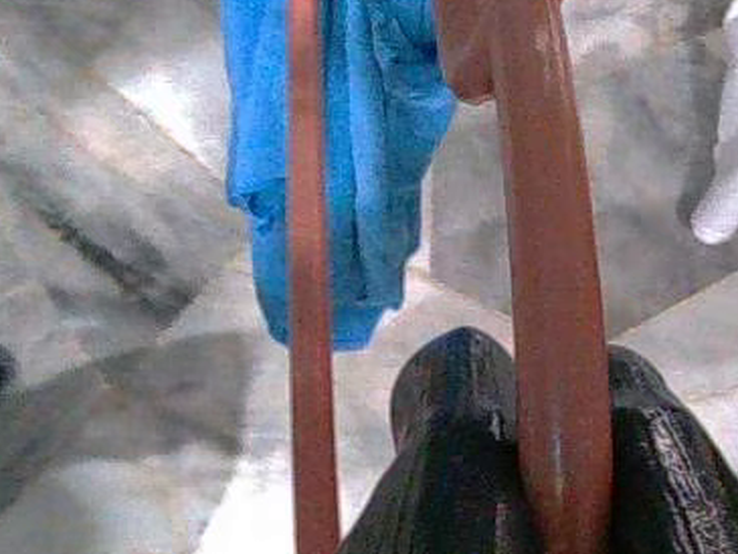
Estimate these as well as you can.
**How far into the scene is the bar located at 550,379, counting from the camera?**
6.6 cm.

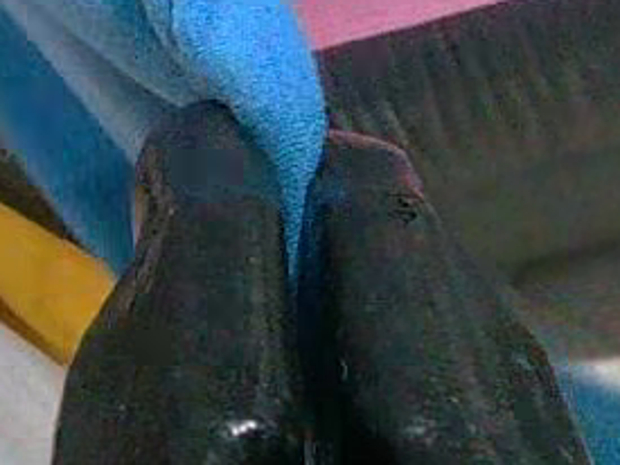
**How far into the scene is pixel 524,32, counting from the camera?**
66.9 cm.

